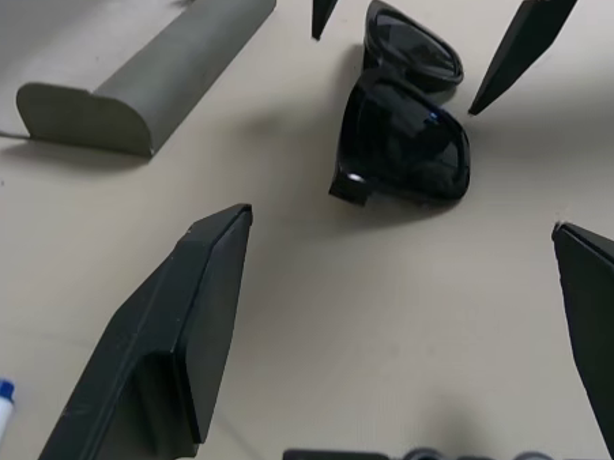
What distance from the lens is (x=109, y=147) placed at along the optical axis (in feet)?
0.756

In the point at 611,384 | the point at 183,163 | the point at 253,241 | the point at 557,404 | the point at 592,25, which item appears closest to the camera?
the point at 611,384

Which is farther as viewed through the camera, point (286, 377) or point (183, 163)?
point (183, 163)

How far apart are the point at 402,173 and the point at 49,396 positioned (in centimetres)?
13.3

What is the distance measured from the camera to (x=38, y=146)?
236 mm

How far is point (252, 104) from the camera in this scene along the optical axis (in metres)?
0.256

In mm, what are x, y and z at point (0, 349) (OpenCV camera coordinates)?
(-90, 35, 168)

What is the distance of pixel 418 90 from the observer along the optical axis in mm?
229

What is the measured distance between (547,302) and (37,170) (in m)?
0.202

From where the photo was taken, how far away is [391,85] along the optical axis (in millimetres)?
224

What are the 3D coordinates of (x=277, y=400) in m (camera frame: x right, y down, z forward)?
(-0.008, 0.048, 0.153)

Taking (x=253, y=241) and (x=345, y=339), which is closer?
(x=345, y=339)

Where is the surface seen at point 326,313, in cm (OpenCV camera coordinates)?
(0.6, 2.7, 17.2)

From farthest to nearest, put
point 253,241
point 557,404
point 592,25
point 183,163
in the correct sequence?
point 592,25 → point 183,163 → point 253,241 → point 557,404

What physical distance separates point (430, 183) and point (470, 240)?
1.02 inches

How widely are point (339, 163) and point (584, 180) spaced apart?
103 millimetres

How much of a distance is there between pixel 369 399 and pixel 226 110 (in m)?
0.155

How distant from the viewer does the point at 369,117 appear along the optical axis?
0.212 m

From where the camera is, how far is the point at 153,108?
0.720ft

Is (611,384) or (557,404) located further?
(557,404)

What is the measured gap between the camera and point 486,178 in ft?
0.702

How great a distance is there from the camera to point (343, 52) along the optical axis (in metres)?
0.290

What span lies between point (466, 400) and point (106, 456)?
0.351 ft
